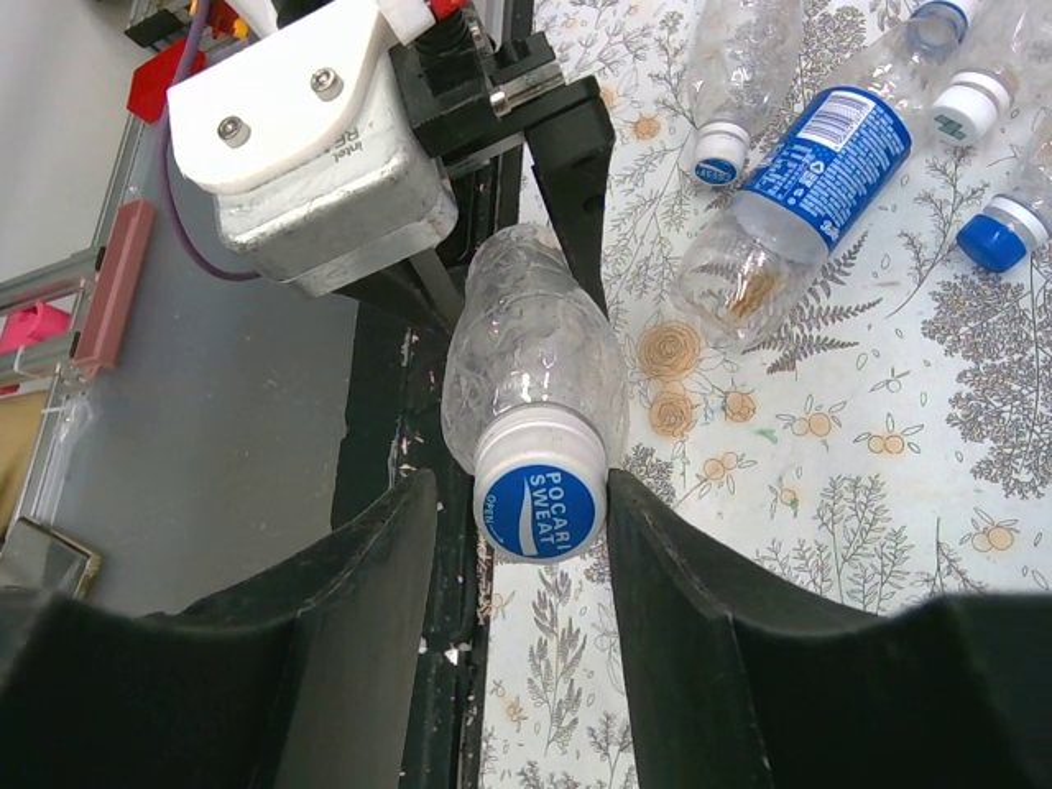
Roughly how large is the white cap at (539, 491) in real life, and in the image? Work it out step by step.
Physical size ~ 3.6 cm
Edges: (537, 563), (543, 403)
Size in the image = sqrt((543 - 537)**2 + (563 - 403)**2) = 160 px
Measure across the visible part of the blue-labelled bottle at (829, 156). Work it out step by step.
Physical size ~ 5.9 cm
Edges: (791, 126), (876, 194)
Size in the image = sqrt((876 - 791)**2 + (194 - 126)**2) = 109 px
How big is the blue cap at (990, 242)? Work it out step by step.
Physical size ~ 3.0 cm
Edges: (969, 221), (1013, 266)
Size in the image = sqrt((1013 - 969)**2 + (266 - 221)**2) = 63 px
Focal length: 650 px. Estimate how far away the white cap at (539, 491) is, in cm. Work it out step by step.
Depth = focal length * physical size / size in the image = 650 * 3.6 / 160 = 14.6 cm
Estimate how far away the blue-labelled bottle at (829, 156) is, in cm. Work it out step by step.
Depth = focal length * physical size / size in the image = 650 * 5.9 / 109 = 35.2 cm
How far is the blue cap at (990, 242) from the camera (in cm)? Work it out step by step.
Depth = focal length * physical size / size in the image = 650 * 3.0 / 63 = 31.0 cm
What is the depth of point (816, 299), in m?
0.367
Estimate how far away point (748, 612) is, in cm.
7.1
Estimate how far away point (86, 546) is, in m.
0.617
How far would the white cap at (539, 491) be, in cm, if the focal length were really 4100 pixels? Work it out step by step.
Depth = focal length * physical size / size in the image = 4100 * 3.6 / 160 = 92.2 cm
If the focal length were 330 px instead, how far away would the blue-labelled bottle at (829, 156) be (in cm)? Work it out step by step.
Depth = focal length * physical size / size in the image = 330 * 5.9 / 109 = 17.9 cm
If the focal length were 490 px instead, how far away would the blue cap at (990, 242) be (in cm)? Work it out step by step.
Depth = focal length * physical size / size in the image = 490 * 3.0 / 63 = 23.3 cm
